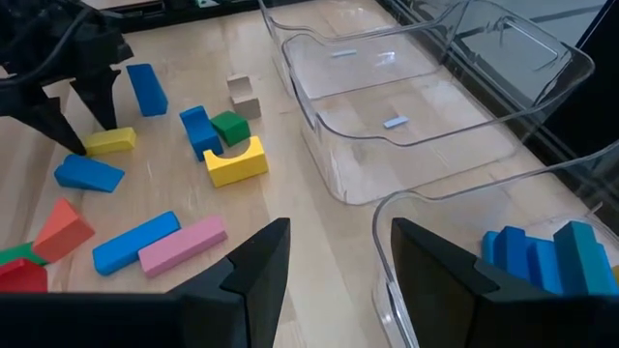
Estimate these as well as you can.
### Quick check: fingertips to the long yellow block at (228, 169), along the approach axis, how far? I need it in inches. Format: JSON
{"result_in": 8.2}

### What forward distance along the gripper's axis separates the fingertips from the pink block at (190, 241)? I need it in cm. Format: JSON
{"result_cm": 14.8}

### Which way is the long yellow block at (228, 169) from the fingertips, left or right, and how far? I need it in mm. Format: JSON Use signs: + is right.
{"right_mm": -97}

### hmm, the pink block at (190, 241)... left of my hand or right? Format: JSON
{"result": "left"}

